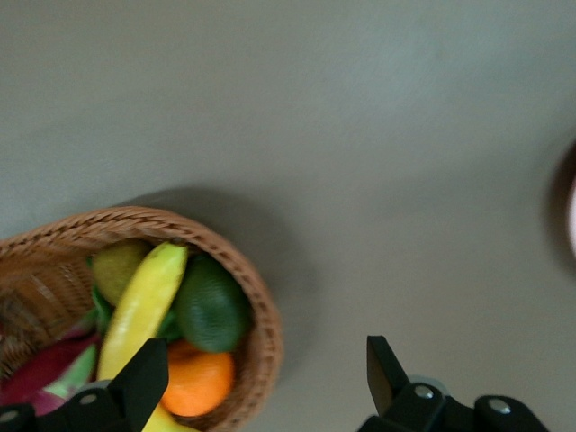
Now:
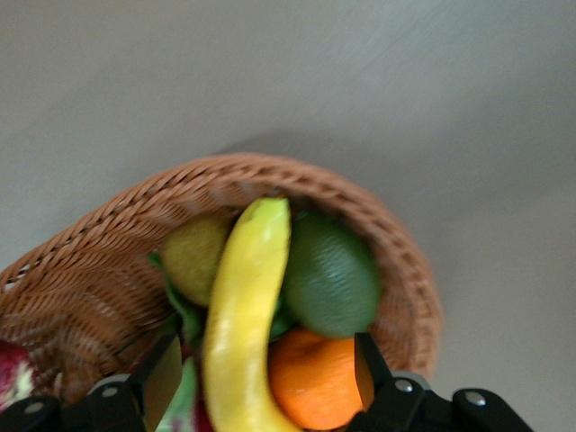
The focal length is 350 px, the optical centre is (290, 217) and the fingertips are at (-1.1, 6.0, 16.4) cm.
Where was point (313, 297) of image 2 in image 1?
[191, 319]
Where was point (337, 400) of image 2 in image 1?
[196, 396]
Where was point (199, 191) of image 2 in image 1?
[127, 227]
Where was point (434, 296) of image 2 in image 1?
[278, 337]
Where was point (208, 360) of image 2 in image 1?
[104, 349]
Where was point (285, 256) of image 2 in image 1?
[176, 287]
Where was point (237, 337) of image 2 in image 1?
[128, 337]
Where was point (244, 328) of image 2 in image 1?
[134, 332]
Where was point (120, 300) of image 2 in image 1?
[58, 287]
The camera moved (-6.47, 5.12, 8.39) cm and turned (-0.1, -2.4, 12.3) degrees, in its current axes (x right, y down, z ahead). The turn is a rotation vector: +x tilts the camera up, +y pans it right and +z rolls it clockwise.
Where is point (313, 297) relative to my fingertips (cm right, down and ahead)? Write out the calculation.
In image 1: (191, 319)
Lens distortion: small
Corrected for the turn = (191, 319) rotated by (0.1, 2.4, -12.3) degrees = (230, 334)
Disparity in x = 230 - 313 = -83 px
Pixels from centre = 230 - 290 = -60 px
Depth = (focal length * move right - pixels from centre * move ahead) / disparity = (350 * (-6.47) - (-60) * 8.39) / (-83) = (-2264.5 - (-503.4)) / (-83) = -1761.1 / (-83) = 21.2 cm
Right of the camera = (x - centre x) * depth / focal length = (313 - 290) * 21.2 / 350 = 1.4 cm
Down from the camera = (y - centre y) * depth / focal length = (297 - 217) * 21.2 / 350 = 4.8 cm
Offset = (right, down, depth) - fingertips = (1.4, 4.8, 21.2) - (-1.1, 6.0, 16.4) = (2.5, -1.2, 4.8) cm
If I closed now, would that point be between the fingertips? no
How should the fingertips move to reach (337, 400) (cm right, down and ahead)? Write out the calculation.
In image 1: (196, 396)
Lens distortion: small
Corrected for the turn = (196, 396) rotated by (0.1, 2.4, -12.3) degrees = (251, 408)
Disparity in x = 251 - 337 = -86 px
Pixels from centre = 251 - 290 = -39 px
Depth = (focal length * move right - pixels from centre * move ahead) / disparity = (350 * (-6.47) - (-39) * 8.39) / (-86) = (-2264.5 - (-327.21)) / (-86) = -1937.29 / (-86) = 22.5 cm
Right of the camera: about 3.1 cm
Down from the camera: about 12.0 cm
Offset = (right, down, depth) - fingertips = (3.1, 12.0, 22.5) - (-1.1, 6.0, 16.4) = (4.2, 6.0, 6.1) cm
If I closed now, would that point be between the fingertips? no
